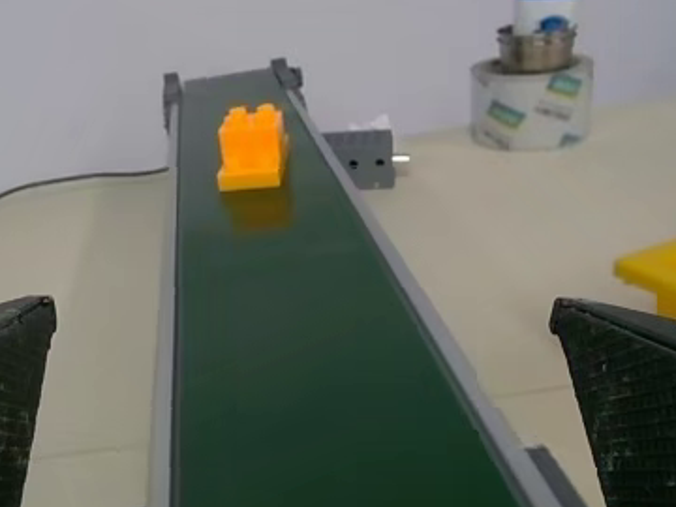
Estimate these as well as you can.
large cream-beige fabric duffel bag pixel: Large cream-beige fabric duffel bag not found.
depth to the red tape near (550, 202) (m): Not in the image.
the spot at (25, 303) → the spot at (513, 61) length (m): 0.57
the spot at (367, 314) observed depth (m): 0.25
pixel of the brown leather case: Not in the image.
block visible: True.
